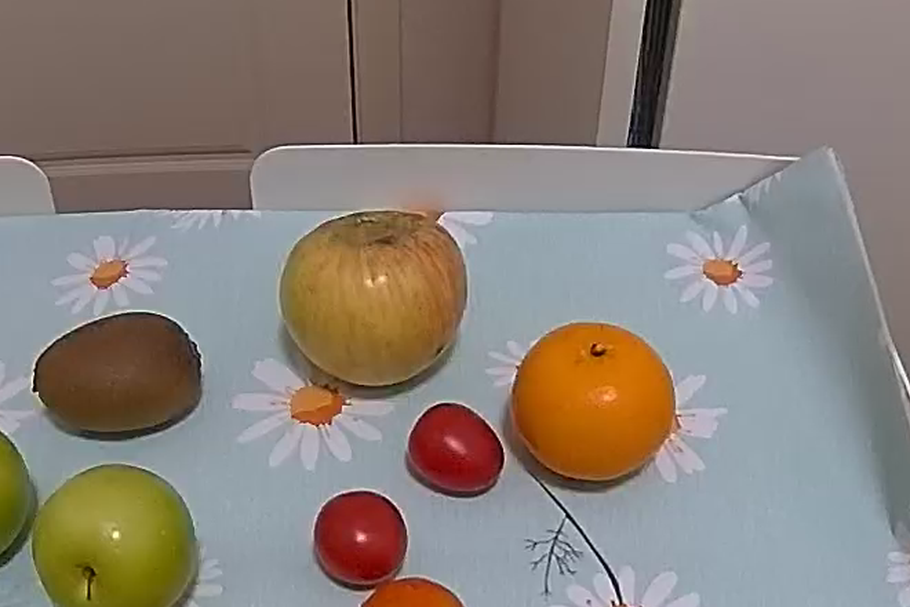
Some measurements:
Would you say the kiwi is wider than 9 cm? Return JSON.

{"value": false}

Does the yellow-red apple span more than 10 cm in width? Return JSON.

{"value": false}

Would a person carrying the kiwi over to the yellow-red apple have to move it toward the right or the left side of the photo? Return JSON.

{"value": "right"}

